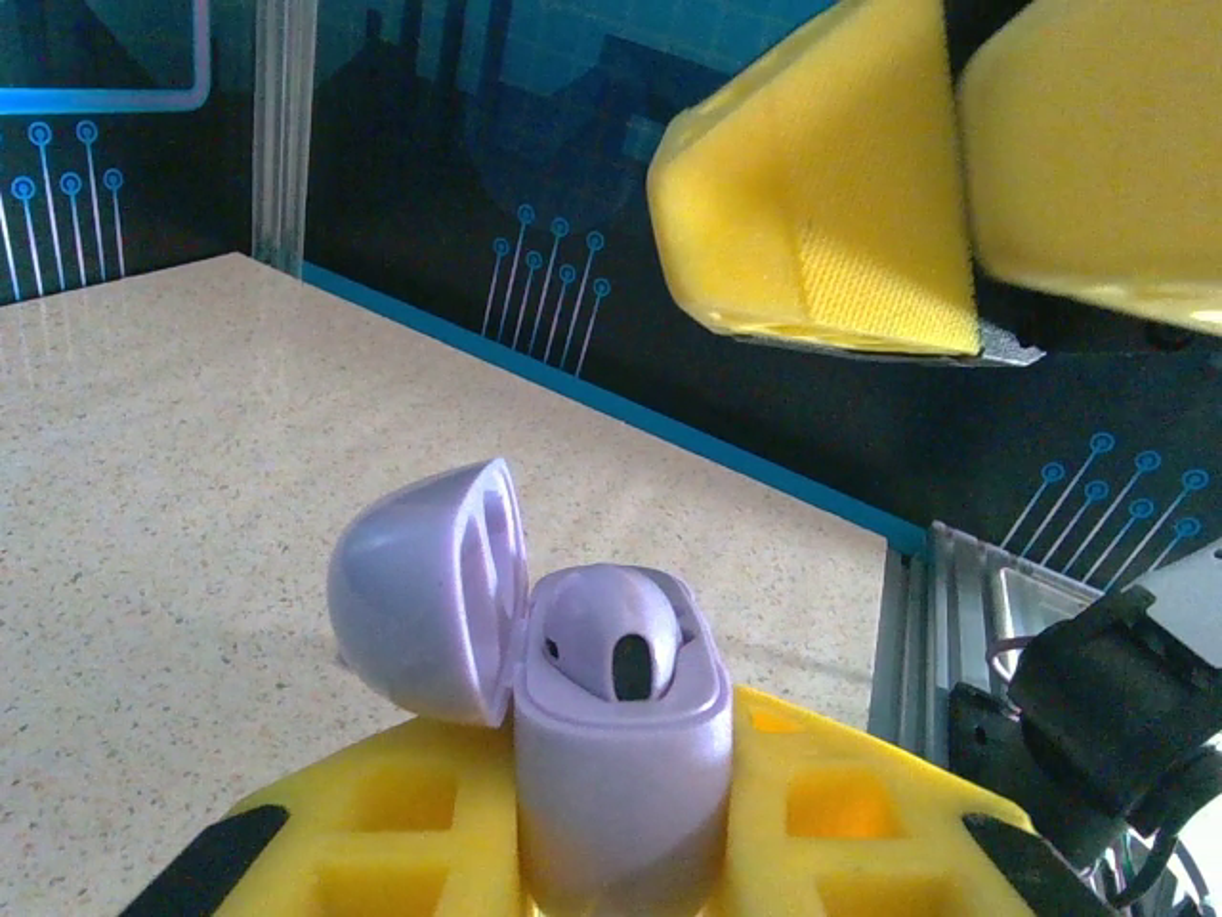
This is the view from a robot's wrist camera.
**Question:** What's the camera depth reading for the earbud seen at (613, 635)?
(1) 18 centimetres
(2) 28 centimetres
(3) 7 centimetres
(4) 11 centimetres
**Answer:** (3)

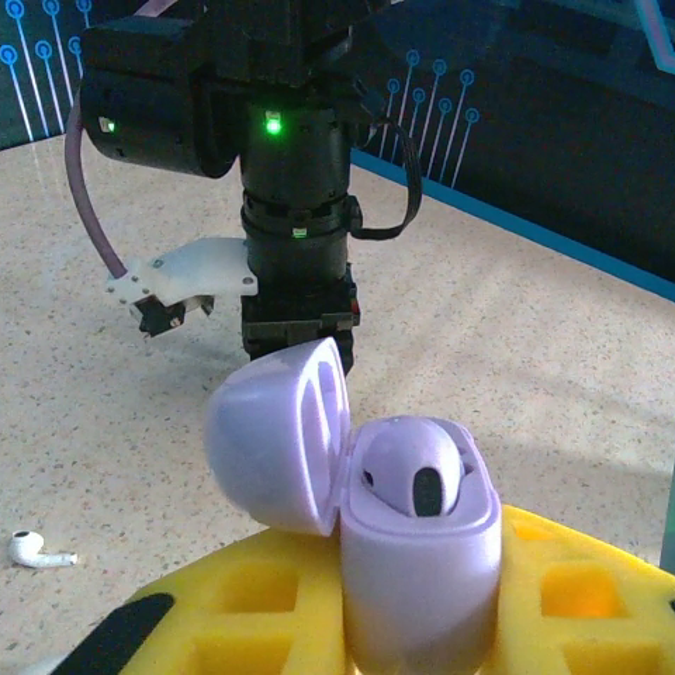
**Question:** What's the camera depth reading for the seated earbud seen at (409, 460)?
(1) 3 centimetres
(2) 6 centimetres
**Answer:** (2)

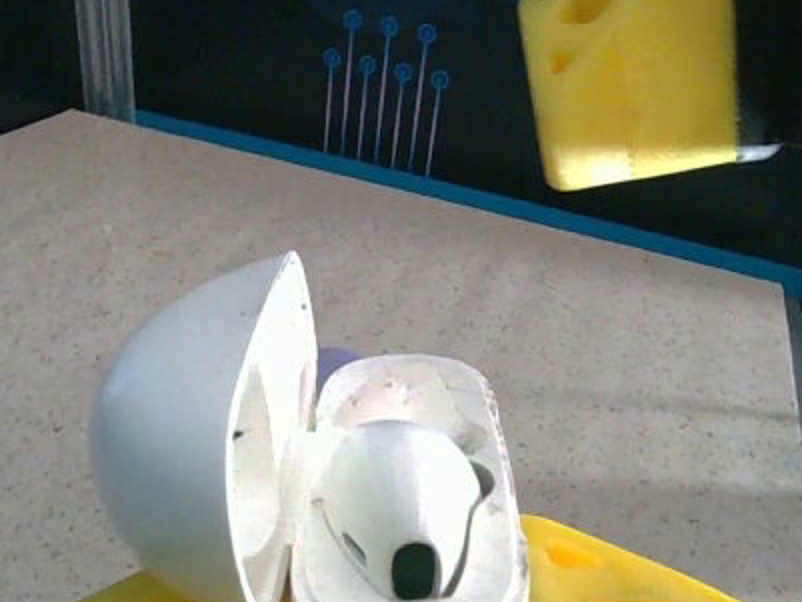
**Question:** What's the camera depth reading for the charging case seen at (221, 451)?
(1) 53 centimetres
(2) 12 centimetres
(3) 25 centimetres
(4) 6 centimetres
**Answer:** (4)

